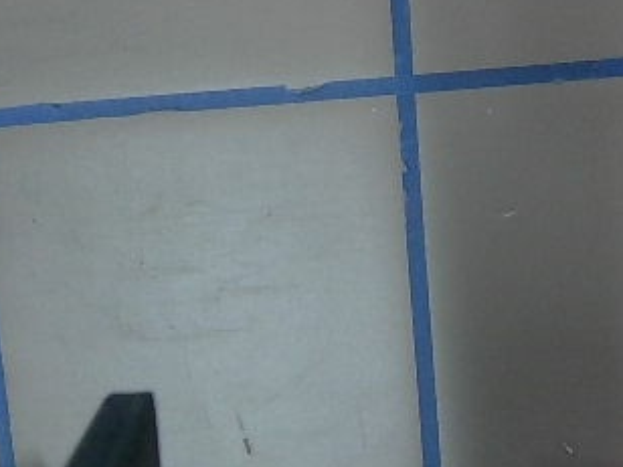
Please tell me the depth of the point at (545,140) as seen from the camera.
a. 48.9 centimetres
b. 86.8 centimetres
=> a
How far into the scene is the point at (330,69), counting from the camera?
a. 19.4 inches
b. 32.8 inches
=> a
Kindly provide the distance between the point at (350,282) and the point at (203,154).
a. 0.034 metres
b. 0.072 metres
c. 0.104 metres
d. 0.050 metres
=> c
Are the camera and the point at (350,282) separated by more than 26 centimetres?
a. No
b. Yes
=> b
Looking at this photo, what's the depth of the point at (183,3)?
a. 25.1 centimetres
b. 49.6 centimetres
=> b
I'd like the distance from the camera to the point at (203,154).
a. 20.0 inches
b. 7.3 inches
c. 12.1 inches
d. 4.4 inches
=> a
